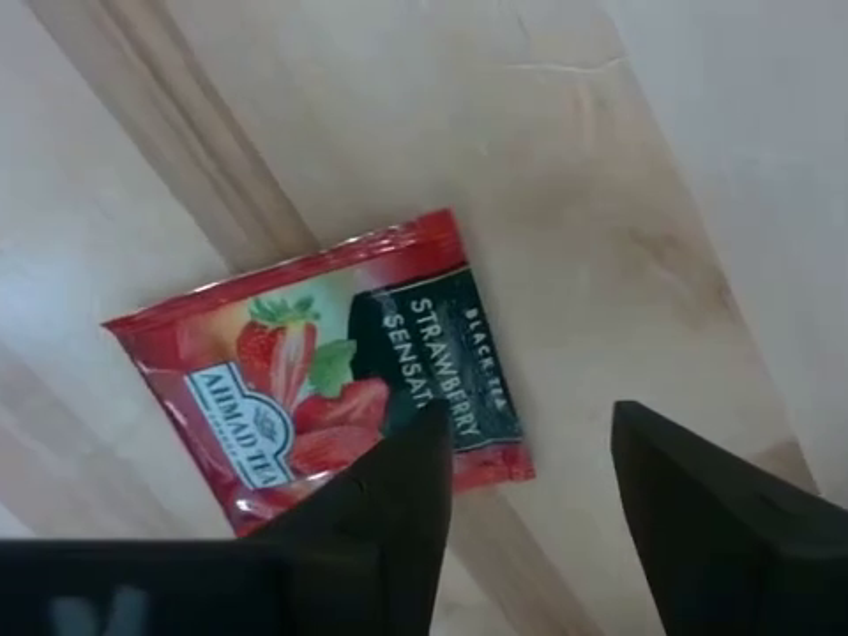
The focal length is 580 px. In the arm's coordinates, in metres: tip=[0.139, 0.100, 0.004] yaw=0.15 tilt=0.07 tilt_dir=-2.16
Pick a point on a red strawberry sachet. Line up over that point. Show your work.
Red strawberry sachet: at (294, 359)
Going straight down, the gripper lands at: (532, 376)
Offset right in the picture ≈ -0.052 m
Offset up in the picture ≈ 0.004 m
Picture right, in the arm's axes = (cos(yaw), sin(yaw)) = (cos(0.15), sin(0.15)) = (0.989, 0.149)
Picture up, in the arm's axes = (-sin(yaw), cos(yaw)) = (-0.149, 0.989)
Move = offset right * picture right + offset up * picture up = -0.052 * (0.989, 0.149) + 0.004 * (-0.149, 0.989) = (-0.052, -0.004) m
New position = tip + move = (0.139, 0.100) + (-0.052, -0.004) = (0.087, 0.096) m
Length of the move = sqrt((-0.052)^2 + (-0.004)^2) = 0.052 m
Lined up before moving (within 0.02 m)? 0.052 >= 0.02, so no
